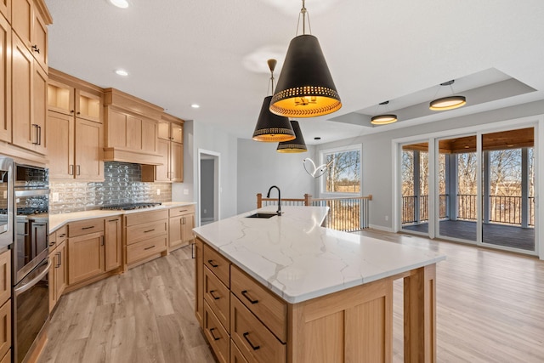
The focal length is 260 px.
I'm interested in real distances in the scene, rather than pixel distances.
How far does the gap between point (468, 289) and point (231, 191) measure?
5.07m

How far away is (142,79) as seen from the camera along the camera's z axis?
325 centimetres

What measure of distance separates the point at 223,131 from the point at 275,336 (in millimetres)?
5641

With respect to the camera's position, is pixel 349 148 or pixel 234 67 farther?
pixel 349 148

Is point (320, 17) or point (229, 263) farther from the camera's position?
point (320, 17)

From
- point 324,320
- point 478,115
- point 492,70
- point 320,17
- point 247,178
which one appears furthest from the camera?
point 247,178

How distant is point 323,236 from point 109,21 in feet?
7.79

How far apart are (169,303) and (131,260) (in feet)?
4.18

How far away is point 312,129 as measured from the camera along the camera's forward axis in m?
6.22

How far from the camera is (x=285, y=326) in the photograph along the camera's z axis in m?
1.02

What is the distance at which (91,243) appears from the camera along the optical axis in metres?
3.14

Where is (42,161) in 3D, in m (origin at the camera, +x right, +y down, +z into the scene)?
(-1.74, -0.15, 1.99)

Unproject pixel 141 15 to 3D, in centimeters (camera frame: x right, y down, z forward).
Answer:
(-100, -127, 202)

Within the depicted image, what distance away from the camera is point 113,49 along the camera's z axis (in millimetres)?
2521

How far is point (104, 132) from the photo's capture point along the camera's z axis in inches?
144

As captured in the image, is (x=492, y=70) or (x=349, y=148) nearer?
(x=492, y=70)

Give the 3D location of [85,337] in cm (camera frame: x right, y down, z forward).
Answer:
(-154, 128, 217)

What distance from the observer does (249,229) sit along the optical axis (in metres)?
2.23

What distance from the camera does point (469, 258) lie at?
13.6ft

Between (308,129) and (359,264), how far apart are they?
5.23 metres

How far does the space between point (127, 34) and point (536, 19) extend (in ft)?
10.9

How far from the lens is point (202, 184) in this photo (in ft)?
26.4

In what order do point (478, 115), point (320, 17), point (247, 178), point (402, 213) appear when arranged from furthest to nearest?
1. point (247, 178)
2. point (402, 213)
3. point (478, 115)
4. point (320, 17)
